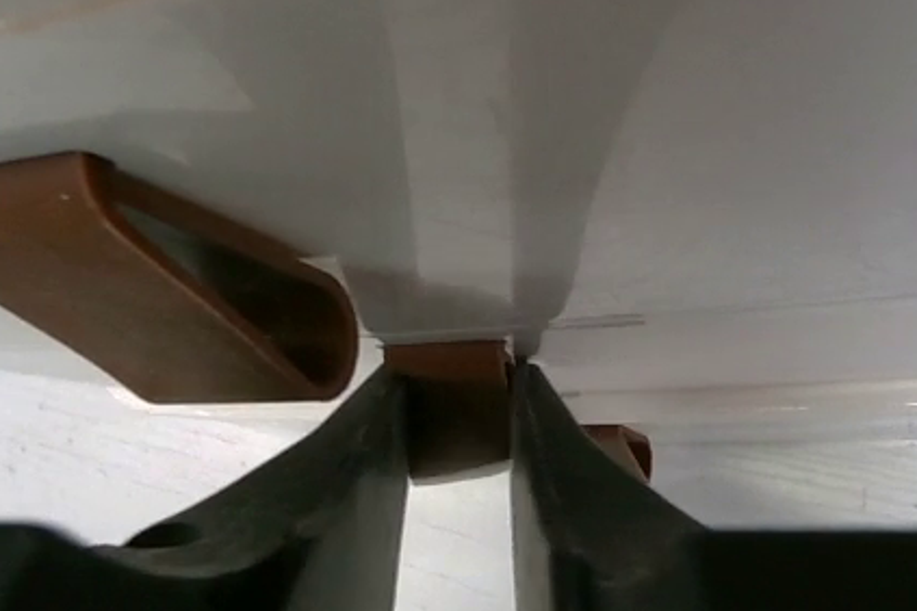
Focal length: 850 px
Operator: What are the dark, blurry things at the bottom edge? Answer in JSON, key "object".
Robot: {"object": "gripper fingers"}
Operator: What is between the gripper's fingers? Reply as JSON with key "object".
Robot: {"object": "brown handle-like piece"}
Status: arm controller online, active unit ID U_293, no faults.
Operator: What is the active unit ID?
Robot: The active unit ID is U_293.
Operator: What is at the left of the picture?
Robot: A brown, hollow handle-like piece
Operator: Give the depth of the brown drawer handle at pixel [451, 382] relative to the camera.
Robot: 148 mm.
